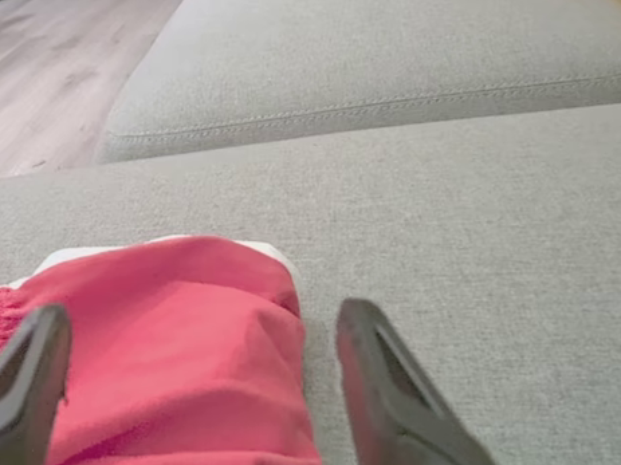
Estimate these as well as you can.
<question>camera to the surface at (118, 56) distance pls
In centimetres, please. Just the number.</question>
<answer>220.4</answer>
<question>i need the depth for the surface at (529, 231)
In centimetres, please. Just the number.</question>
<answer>31.3</answer>
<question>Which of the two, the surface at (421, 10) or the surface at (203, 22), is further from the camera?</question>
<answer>surface at (203, 22)</answer>
